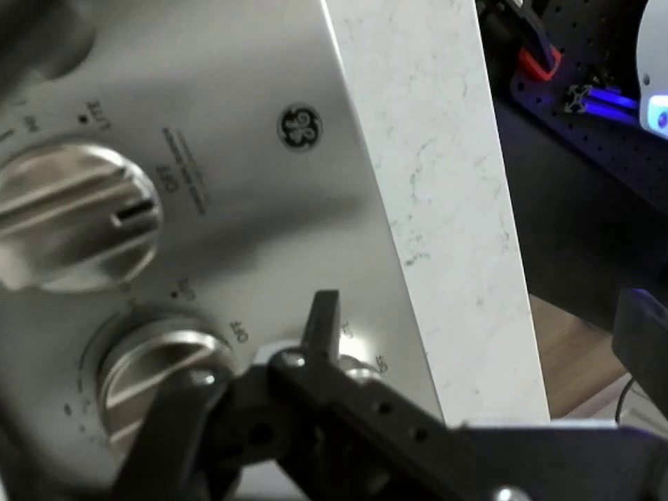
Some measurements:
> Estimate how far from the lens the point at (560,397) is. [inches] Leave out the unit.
67.5
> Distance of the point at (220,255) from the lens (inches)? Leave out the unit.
7.2
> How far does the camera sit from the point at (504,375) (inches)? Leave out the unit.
10.8
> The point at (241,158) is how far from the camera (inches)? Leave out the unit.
7.0
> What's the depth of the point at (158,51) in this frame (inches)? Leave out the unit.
6.3
